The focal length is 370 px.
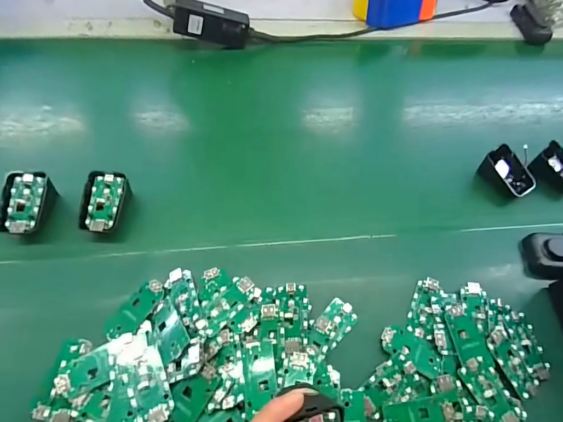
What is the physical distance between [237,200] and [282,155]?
14.1 centimetres

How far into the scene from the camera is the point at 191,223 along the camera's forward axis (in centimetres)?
81.8

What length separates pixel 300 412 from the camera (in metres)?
0.241

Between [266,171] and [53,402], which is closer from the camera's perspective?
[53,402]

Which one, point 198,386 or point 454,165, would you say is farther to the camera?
point 454,165

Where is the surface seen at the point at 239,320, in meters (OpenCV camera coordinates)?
(-0.038, 0.105, 0.372)

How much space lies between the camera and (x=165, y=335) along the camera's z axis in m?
0.363

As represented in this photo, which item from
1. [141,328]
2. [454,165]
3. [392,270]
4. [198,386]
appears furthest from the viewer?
[392,270]

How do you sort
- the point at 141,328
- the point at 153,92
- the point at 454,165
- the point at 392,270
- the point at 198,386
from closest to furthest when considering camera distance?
the point at 198,386, the point at 141,328, the point at 454,165, the point at 392,270, the point at 153,92

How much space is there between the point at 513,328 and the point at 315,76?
0.554 m

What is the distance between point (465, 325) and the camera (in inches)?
14.53

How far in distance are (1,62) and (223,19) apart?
47.2 centimetres

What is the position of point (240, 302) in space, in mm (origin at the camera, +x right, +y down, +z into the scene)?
(-38, 90, 382)

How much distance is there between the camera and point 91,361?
35.8cm

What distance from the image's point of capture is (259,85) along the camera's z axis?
2.416 feet

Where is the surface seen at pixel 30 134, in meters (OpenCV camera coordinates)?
(-0.334, -0.105, 0.525)

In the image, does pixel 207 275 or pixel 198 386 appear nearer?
pixel 198 386

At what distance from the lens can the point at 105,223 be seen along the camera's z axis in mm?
428

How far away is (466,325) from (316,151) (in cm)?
46.5

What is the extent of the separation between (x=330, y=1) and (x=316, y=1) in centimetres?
2.7

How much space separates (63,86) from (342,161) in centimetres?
59.9

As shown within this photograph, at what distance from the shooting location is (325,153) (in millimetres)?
738

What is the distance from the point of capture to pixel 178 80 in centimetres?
71.9
